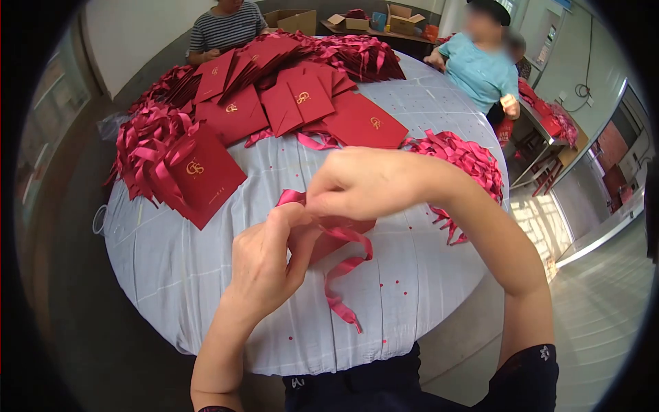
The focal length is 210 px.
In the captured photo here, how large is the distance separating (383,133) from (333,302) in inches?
13.67

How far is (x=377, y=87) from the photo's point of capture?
59.4 cm

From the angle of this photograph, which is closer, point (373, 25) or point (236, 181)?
point (236, 181)

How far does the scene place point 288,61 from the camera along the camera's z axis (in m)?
0.576

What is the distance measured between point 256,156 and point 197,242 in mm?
212

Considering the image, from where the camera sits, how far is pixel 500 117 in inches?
56.37

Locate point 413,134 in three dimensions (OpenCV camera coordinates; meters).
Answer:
(0.183, -0.183, 0.472)

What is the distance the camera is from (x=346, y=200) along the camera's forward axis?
0.513ft

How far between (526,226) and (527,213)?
0.143 m

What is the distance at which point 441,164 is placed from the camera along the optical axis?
0.444 ft

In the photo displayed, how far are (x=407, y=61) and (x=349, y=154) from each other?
943mm

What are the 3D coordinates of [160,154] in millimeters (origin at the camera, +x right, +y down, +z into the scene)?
(-320, -98, 270)

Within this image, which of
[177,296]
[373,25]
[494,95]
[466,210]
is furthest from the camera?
[373,25]

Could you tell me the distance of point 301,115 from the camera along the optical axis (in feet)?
1.365

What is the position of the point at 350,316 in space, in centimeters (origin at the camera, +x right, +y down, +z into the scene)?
(1.6, 15.4, 27.5)

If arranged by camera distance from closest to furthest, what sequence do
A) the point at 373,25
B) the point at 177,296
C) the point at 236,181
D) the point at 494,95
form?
the point at 177,296 → the point at 236,181 → the point at 494,95 → the point at 373,25

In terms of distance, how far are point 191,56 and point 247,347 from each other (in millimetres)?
1318

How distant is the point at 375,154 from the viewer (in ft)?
0.485

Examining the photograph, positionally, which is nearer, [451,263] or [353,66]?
[451,263]

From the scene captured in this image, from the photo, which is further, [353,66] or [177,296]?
[353,66]

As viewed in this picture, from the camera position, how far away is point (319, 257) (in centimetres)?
32.0

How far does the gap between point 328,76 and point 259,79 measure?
18.5cm

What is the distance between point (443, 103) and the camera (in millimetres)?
587
